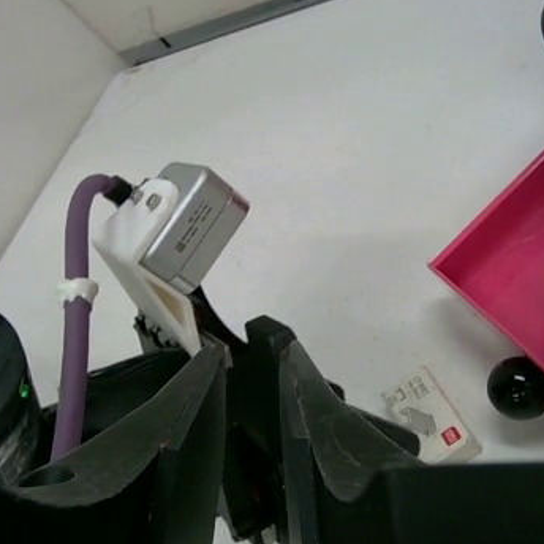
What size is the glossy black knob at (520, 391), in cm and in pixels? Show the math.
Real span ≈ 2.9 cm
Edges: (496, 367), (543, 414)
Span in pixels = √((543 - 496)² + (414 - 367)²) = 66 px
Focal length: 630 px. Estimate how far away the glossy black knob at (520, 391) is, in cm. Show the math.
Depth = focal length × real span / span in pixels = 630 × 2.9 / 66 = 27.7 cm
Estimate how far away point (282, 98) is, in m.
0.611
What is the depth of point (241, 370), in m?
0.240
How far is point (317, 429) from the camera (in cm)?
9.3
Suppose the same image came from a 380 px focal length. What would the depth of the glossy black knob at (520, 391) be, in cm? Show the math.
Depth = focal length × real span / span in pixels = 380 × 2.9 / 66 = 16.7 cm
